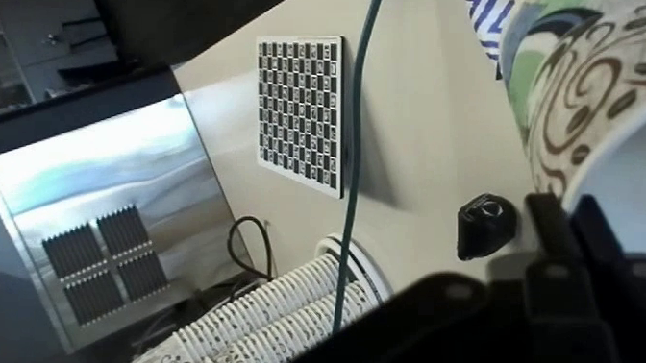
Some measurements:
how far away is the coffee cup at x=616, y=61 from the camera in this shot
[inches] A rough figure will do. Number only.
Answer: 6
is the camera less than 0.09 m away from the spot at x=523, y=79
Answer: no
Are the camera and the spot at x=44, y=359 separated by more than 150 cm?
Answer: yes
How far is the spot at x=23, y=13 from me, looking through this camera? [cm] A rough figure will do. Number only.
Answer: 660
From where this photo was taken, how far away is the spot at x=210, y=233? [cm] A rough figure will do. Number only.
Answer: 195
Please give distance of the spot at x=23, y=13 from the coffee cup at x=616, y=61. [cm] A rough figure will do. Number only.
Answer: 711
